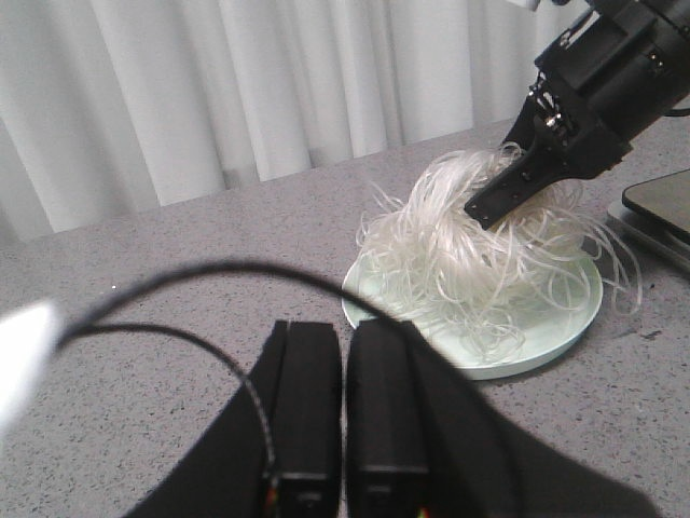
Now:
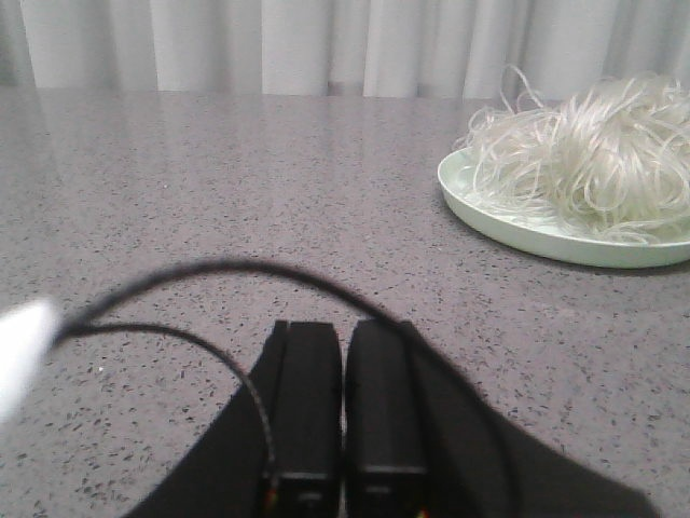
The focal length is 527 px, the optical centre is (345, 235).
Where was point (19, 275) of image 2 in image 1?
out of view
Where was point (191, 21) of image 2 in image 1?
[67, 158]
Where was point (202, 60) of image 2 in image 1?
[89, 190]
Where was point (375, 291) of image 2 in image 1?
hidden
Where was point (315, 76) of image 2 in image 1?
[208, 175]
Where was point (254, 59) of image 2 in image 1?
[143, 174]
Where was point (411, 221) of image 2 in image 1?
hidden
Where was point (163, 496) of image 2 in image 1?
on the gripper
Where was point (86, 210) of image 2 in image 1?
[13, 449]
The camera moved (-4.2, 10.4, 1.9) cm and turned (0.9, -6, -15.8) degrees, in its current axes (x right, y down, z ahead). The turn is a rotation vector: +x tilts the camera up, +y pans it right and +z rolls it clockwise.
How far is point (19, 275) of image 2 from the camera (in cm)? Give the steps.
Same point in image 1: out of view, so can't triangulate
Depth ~ 28.4 cm
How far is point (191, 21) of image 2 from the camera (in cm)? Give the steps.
Same point in image 1: (67, 158)
Lens distortion: small
With the camera's turn undone = (67, 158) rotated by (-0.9, 6, 15.8) degrees = (162, 108)
Shift in y = 108 - 21 = 87 px
Pixels from centre = 108 - 235 = -127 px
Depth = (focal length * move down - pixels from centre * move ahead) / shift = (527 * 10.4 - (-127) * 1.9) / 87 = (5480.8 - (-241.3)) / 87 = 5722.1 / 87 = 65.8 cm
